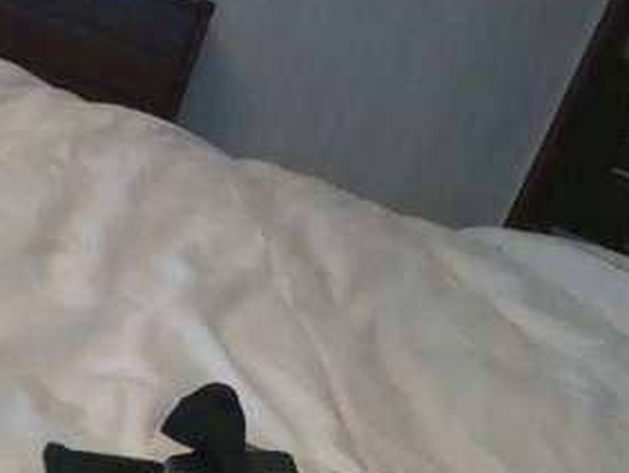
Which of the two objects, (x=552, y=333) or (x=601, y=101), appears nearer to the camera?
(x=552, y=333)

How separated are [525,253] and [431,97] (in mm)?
2211

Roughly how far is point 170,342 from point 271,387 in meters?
0.073

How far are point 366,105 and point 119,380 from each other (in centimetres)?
332.7

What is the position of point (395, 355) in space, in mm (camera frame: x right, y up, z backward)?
(69, -105, -786)

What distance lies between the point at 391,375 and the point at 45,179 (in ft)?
1.345

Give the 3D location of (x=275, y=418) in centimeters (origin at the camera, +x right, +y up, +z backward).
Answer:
(-2.5, -11.3, -54.3)

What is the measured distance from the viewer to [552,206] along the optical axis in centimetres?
386.3

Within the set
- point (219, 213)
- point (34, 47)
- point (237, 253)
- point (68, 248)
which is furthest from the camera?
point (34, 47)

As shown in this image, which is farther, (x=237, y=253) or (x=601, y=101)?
(x=601, y=101)

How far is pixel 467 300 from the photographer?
1.125 m

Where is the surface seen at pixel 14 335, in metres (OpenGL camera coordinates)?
(-0.182, -0.061, -0.514)

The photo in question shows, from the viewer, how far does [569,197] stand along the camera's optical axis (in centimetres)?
384.5

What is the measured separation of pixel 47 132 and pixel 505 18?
9.736 ft

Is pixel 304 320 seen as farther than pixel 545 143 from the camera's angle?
No

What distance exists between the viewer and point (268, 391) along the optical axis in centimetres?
57.2

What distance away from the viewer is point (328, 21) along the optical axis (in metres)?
3.624

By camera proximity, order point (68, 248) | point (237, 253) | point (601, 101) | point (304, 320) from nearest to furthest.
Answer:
point (68, 248) → point (304, 320) → point (237, 253) → point (601, 101)

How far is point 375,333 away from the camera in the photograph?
83.4 cm

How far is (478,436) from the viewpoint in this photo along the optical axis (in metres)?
0.669

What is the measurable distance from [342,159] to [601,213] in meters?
1.071

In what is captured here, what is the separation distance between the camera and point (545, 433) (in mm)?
733

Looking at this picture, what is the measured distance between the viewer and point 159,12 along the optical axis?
9.792ft
